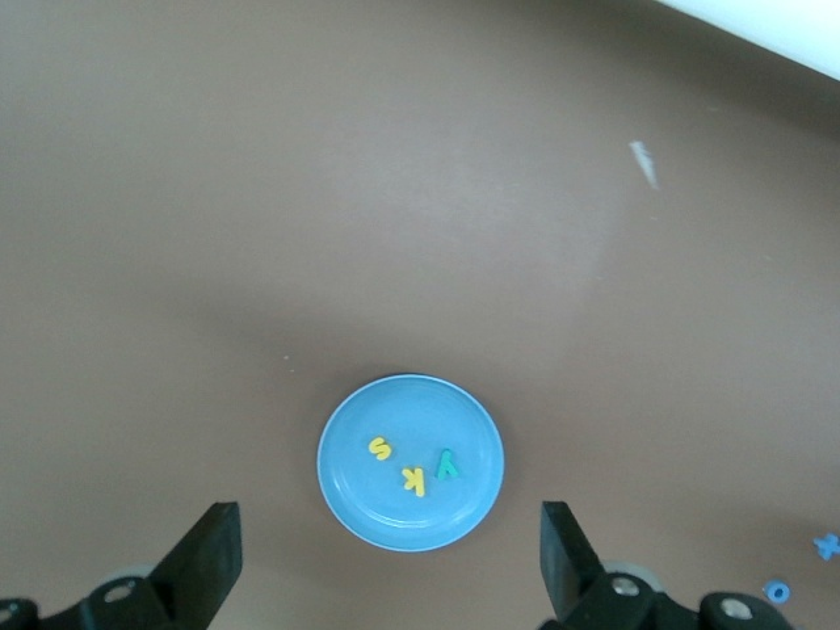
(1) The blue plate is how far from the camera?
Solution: Its depth is about 0.565 m.
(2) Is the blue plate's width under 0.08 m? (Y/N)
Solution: N
